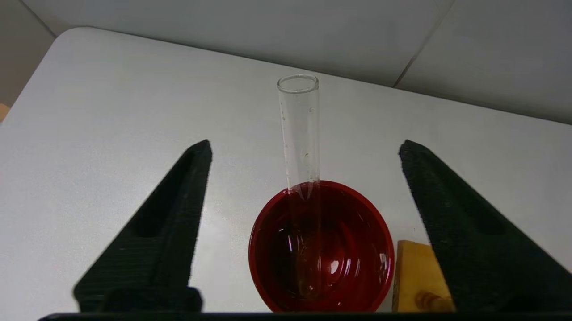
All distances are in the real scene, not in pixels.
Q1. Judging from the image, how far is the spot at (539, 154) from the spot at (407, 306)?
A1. 210 millimetres

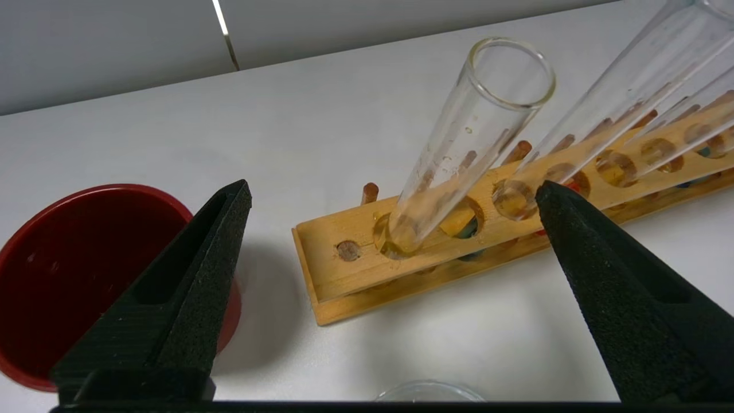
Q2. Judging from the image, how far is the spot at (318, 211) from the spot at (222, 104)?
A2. 124 millimetres

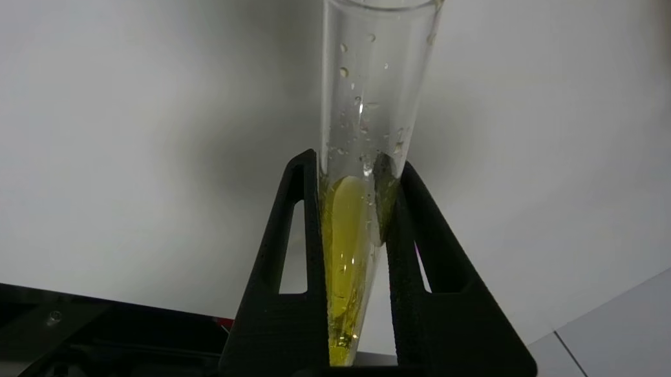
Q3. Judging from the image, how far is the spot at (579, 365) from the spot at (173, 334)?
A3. 615 millimetres

